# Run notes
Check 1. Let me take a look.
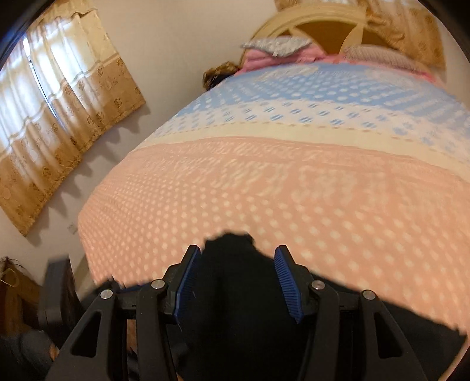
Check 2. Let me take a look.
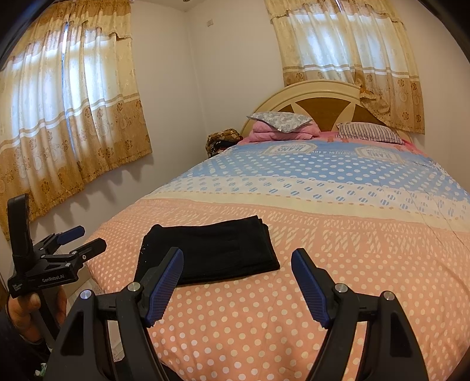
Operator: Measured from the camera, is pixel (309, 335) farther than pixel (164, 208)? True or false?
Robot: false
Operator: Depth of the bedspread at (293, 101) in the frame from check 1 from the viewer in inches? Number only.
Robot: 18.6
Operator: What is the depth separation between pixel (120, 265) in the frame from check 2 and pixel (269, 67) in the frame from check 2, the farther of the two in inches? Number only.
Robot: 48.5
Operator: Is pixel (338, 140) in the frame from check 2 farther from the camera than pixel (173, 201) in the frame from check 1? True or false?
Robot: true
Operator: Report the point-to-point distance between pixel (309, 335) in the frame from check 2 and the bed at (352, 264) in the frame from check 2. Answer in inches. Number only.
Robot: 6.2
